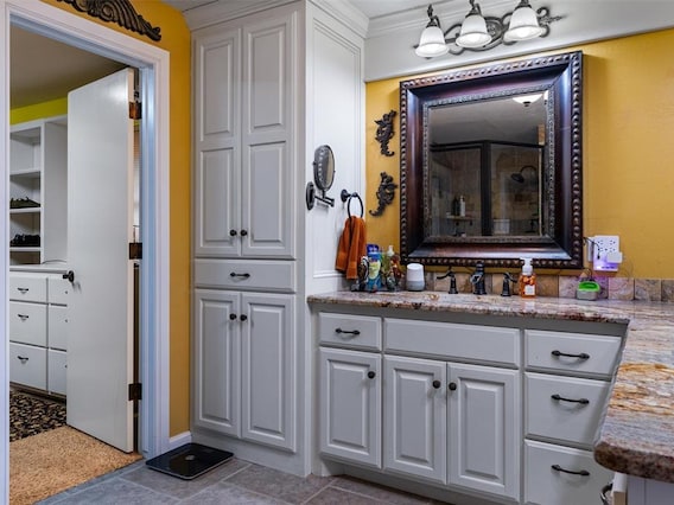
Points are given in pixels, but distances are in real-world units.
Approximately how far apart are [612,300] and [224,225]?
1889 mm

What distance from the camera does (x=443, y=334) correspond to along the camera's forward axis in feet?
6.85

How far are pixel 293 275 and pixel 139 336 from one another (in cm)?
95

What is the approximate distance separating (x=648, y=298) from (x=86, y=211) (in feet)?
9.60

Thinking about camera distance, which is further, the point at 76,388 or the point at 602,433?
the point at 76,388

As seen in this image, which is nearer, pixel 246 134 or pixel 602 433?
pixel 602 433

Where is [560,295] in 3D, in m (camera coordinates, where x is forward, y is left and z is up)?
(2.37, -1.06, -0.20)

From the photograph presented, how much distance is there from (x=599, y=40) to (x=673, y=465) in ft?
7.51

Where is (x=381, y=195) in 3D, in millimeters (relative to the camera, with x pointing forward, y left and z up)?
(2823, -250, 325)

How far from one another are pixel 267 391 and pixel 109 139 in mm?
1607

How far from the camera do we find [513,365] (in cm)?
196

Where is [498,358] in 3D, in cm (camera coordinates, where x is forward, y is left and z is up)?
(198, -64, -42)

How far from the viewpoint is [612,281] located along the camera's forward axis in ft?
7.42

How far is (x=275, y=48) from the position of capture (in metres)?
2.46

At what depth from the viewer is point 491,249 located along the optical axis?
2519 mm

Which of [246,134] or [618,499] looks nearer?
[618,499]

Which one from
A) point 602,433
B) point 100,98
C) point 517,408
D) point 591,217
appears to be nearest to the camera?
point 602,433

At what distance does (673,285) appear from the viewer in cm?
215

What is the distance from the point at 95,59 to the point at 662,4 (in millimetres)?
3112

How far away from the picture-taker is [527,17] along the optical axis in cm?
221

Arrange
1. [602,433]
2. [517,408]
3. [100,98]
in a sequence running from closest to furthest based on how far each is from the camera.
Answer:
[602,433], [517,408], [100,98]

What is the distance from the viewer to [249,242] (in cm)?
254

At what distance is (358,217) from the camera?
2.77 m
